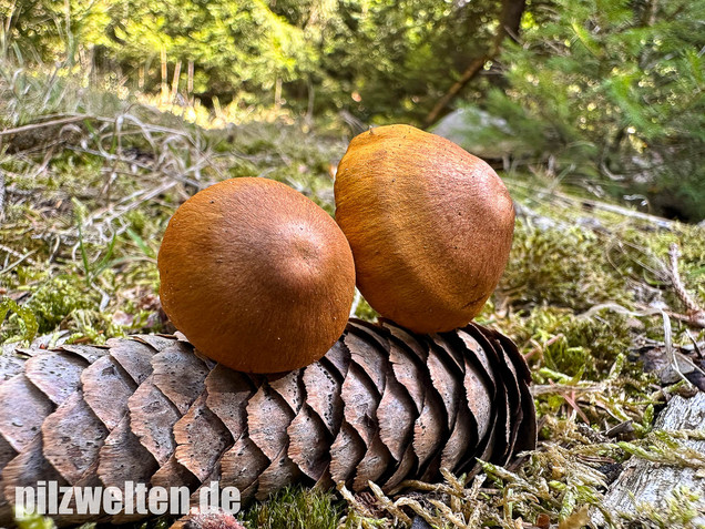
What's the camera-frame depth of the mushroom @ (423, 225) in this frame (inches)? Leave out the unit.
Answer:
4.6
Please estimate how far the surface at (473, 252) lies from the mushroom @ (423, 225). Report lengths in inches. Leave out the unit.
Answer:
0.4
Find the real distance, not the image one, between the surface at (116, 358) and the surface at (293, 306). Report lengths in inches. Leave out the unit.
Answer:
1.2
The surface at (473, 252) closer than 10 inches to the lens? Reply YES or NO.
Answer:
YES.
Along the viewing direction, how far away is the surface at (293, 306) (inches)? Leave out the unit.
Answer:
4.2
